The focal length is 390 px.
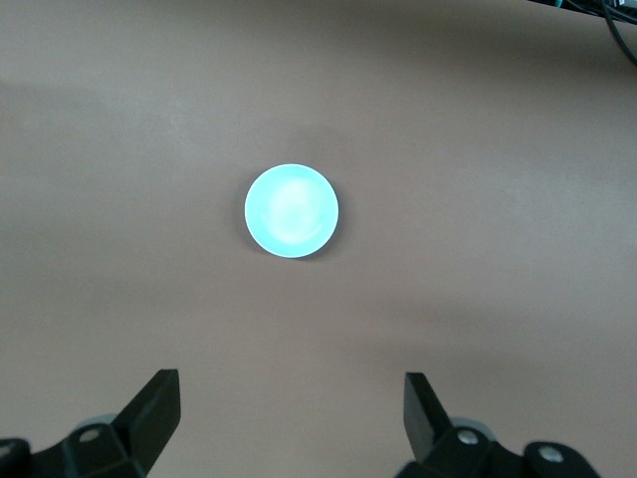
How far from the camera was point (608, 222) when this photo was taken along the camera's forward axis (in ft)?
1.75

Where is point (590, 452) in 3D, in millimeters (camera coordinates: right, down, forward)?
(399, 314, 566)

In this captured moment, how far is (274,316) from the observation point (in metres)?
0.55

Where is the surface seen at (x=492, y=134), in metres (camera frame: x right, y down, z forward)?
(0.234, -0.145, 0.524)

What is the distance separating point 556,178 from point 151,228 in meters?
0.57

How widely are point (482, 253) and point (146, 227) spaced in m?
0.47

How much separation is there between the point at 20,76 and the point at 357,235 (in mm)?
510

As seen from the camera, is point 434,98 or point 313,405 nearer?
point 434,98

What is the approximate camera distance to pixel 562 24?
51.0 cm

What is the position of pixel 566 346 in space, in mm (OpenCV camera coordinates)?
(355, 152, 551)

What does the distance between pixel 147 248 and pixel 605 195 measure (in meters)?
0.65

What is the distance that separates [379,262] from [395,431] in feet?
0.83

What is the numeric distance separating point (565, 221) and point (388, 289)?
265mm

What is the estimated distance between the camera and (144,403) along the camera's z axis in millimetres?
123

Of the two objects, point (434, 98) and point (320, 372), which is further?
point (320, 372)

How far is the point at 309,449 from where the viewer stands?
568mm

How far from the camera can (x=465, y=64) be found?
20.31 inches

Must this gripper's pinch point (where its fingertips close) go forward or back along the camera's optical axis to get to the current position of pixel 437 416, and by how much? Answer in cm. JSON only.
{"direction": "back", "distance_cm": 4.8}

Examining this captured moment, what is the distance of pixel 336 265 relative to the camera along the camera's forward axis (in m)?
0.54

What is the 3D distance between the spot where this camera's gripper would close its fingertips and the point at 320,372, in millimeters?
415

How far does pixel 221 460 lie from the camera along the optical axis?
570 millimetres

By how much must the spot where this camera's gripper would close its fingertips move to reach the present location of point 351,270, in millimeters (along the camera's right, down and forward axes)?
(54, -18, 379)

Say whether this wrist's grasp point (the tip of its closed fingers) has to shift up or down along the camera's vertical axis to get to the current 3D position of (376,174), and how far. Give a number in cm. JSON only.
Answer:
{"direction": "up", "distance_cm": 15.0}

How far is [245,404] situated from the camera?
56.2cm

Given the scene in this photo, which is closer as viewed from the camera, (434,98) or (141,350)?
(434,98)
